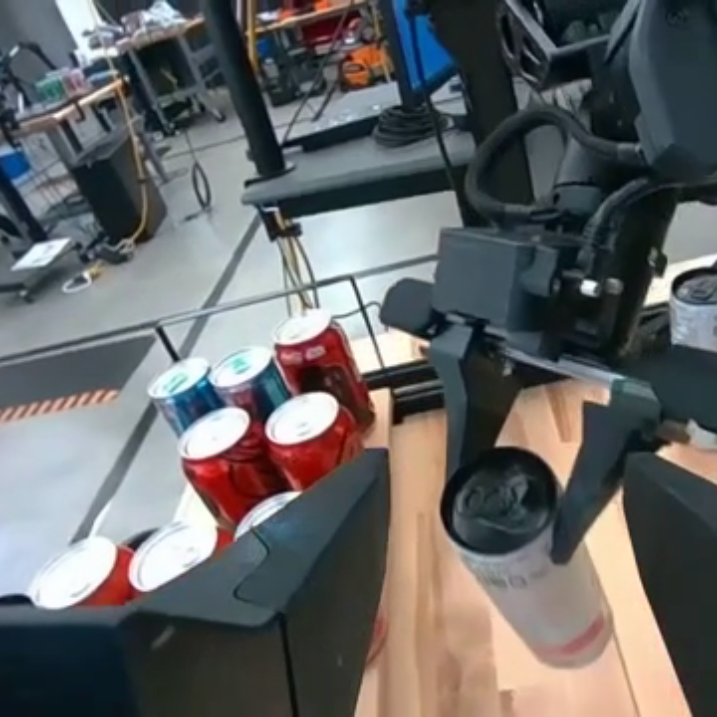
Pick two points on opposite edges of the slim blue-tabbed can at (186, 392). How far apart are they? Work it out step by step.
Real span ≈ 4.7 cm
Endpoints: (159, 411), (209, 378)
Span in the image = √((209 − 159)² + (411 − 378)²) = 60 px
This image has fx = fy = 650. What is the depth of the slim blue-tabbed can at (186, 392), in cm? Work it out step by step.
Distance = focal length × real span ÷ span in the image = 650 × 4.7 ÷ 60 = 50.9 cm
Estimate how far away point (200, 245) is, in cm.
390.3
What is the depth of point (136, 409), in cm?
254.1
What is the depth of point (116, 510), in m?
2.051
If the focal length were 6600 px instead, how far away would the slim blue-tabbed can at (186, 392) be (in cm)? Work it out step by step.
Distance = focal length × real span ÷ span in the image = 6600 × 4.7 ÷ 60 = 517.0 cm
